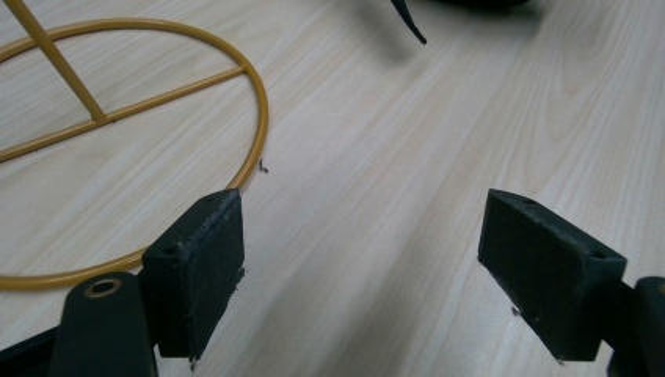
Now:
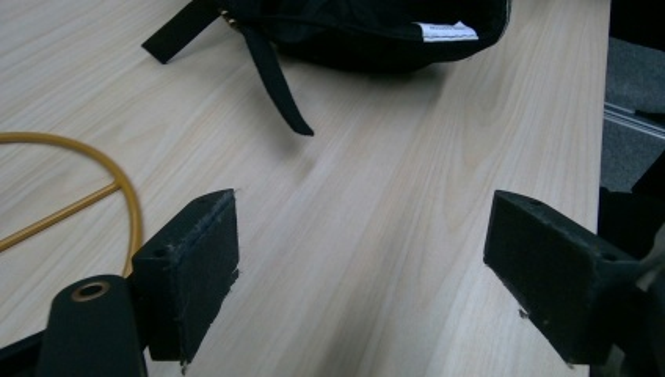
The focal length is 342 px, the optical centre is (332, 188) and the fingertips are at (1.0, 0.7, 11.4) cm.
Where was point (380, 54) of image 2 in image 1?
out of view
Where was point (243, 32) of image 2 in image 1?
out of view
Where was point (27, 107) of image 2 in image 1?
[158, 2]
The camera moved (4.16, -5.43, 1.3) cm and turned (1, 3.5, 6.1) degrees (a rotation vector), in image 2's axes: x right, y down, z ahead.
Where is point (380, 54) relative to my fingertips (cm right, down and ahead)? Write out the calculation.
In image 1: out of view, so can't triangulate
Estimated depth ≈ 19.3 cm
Right of the camera = (x − centre x) × depth / focal length = (380 − 332) × 19.3 / 342 = 2.7 cm
Down from the camera = (y − centre y) × depth / focal length = (54 − 188) × 19.3 / 342 = -7.6 cm
From the fingertips = (right, down, depth) − fingertips = (2.7, -7.6, 19.3) − (1.0, 0.7, 11.4) = (1.7, -8.3, 7.9) cm
Between the fingers? no
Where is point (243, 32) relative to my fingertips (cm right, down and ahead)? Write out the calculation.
In image 1: out of view, so can't triangulate
Estimated depth ≈ 18.5 cm
Right of the camera = (x − centre x) × depth / focal length = (243 − 332) × 18.5 / 342 = -4.8 cm
Down from the camera = (y − centre y) × depth / focal length = (32 − 188) × 18.5 / 342 = -8.4 cm
From the fingertips = (right, down, depth) − fingertips = (-4.8, -8.4, 18.5) − (1.0, 0.7, 11.4) = (-5.8, -9.1, 7.1) cm
Between the fingers? no
